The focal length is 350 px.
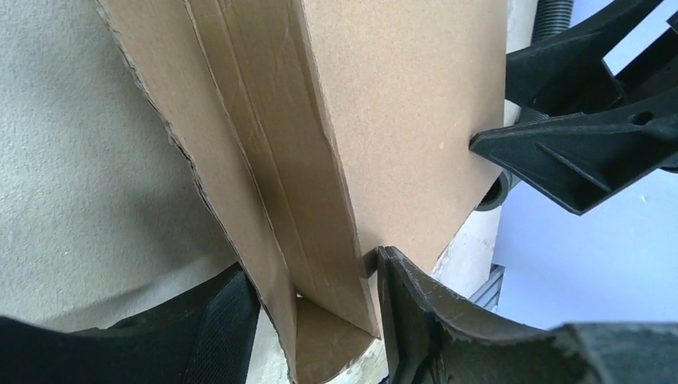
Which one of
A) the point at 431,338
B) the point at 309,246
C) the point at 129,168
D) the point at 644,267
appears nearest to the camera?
the point at 431,338

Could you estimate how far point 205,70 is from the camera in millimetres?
109

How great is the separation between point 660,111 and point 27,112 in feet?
0.828

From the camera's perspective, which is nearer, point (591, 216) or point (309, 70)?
point (309, 70)

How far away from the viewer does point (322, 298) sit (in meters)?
0.170

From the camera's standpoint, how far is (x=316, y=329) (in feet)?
0.581

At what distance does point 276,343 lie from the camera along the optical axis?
20.3 centimetres

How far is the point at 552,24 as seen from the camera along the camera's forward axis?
0.486 metres

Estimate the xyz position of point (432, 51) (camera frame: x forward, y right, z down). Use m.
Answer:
(0.155, 0.040, -0.064)

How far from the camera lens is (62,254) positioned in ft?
0.374

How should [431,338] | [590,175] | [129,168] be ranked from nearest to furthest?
[431,338] → [129,168] → [590,175]

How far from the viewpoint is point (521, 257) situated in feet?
1.940

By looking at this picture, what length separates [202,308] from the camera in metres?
0.084

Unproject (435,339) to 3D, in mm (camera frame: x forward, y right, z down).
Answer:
(76, 20, 32)

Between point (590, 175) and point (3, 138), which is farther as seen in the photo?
point (590, 175)

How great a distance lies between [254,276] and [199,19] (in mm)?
84

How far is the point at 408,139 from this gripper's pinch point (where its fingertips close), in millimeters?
60

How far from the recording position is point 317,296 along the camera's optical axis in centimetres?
17.2

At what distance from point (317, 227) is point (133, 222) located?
2.72 inches

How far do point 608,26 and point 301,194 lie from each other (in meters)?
0.236

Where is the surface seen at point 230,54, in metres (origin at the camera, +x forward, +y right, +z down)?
(0.102, -0.034, -0.041)

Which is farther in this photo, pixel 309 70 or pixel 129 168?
pixel 129 168

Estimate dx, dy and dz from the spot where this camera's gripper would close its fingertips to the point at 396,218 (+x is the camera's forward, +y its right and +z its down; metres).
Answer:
(0.009, 0.032, -0.013)

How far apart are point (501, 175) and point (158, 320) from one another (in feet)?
1.084

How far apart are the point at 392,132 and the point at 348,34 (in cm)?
4.4

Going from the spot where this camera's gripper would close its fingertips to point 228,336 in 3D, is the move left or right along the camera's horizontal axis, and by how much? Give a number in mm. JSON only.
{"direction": "left", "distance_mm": 25}

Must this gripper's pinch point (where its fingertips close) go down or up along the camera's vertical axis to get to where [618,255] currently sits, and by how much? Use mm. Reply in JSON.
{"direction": "down", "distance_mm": 67}
